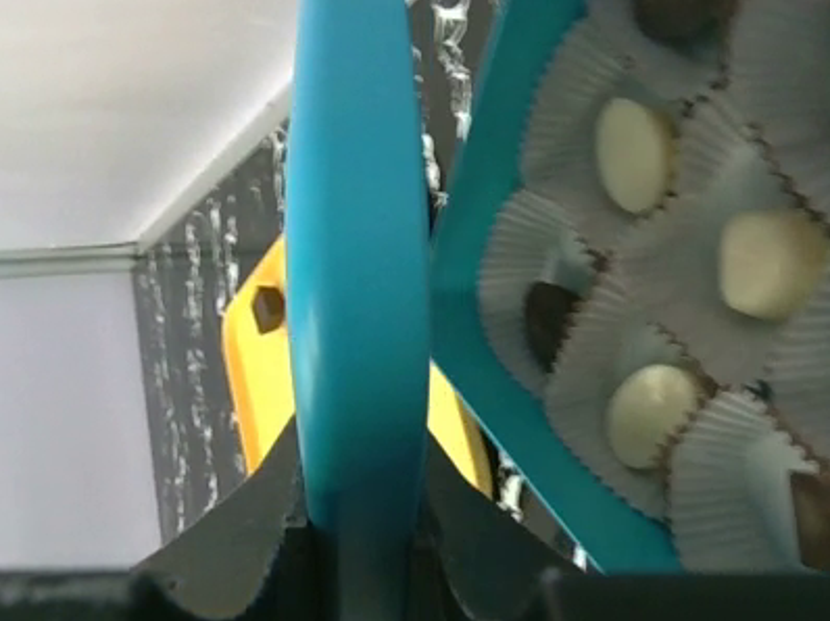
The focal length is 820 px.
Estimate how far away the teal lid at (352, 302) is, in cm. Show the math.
Real size ≈ 1.2 cm
Edges: (288, 302), (426, 302)
Size in pixels = 426 − 288 = 138 px
Distance = focal length × real size / size in pixels = 820 × 1.2 / 138 = 7.1 cm
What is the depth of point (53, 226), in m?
0.90
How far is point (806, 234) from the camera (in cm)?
21.8
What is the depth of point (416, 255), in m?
0.07
